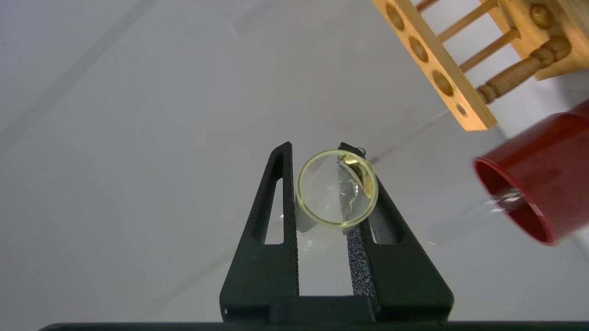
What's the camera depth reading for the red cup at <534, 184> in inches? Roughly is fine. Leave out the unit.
8
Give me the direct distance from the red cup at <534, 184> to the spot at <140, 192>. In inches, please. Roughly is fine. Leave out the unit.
20
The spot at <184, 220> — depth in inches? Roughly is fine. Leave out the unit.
19
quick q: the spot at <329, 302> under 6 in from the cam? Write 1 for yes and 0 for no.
1
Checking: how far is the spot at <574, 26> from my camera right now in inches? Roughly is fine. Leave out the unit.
7
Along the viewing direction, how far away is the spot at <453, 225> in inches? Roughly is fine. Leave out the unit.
17
